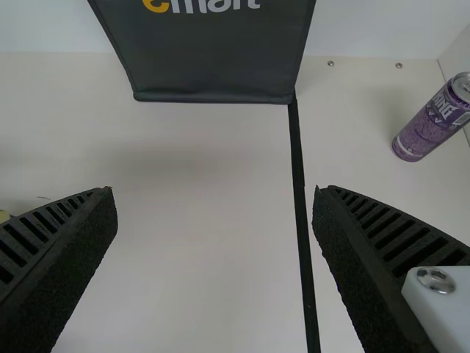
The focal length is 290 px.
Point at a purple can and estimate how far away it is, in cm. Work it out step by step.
Position in the image: (444, 115)
Endpoints: (425, 105), (453, 133)
Span in the image = sqrt((453 - 425)^2 + (133 - 105)^2) = 40 px
True span ≈ 5.6 cm
Depth = focal length * true span / span in the image = 290 * 5.6 / 40 = 40.6 cm
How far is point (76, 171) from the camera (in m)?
0.475
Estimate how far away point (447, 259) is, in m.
0.071
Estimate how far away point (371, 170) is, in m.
0.488
